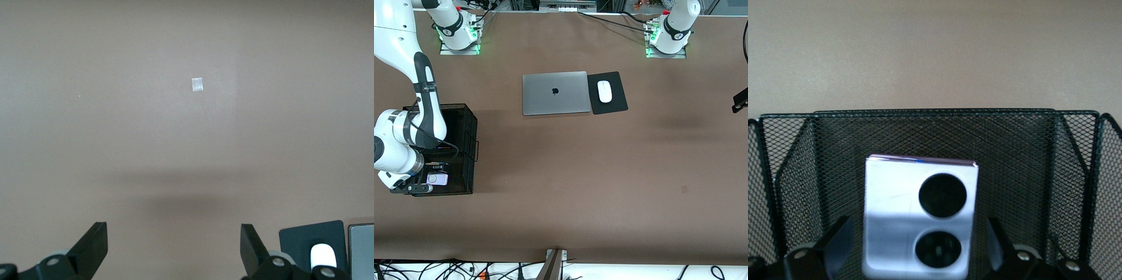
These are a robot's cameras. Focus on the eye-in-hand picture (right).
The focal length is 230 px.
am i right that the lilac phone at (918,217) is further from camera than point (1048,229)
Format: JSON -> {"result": false}
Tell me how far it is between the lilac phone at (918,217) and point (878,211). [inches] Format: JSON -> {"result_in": 1.0}
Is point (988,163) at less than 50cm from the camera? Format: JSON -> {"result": true}
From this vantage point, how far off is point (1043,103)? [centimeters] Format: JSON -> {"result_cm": 22.3}
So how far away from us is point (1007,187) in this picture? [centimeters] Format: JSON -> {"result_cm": 23.6}
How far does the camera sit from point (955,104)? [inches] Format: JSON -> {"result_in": 8.8}
